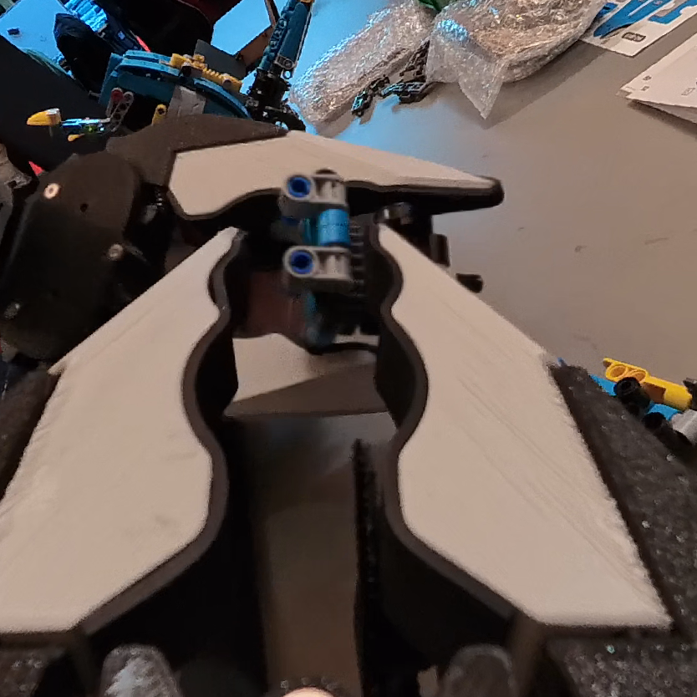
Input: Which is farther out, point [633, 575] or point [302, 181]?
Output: Point [302, 181]
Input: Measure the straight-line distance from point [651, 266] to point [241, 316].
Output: Approx. 192mm
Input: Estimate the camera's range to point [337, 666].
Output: Approx. 226mm
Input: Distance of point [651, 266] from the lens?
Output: Approx. 261mm
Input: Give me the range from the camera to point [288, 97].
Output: Approx. 665mm
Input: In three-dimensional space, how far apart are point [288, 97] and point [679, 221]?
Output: Approx. 489mm
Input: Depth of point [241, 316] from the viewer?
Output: Approx. 127mm
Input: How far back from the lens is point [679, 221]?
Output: Approx. 268mm
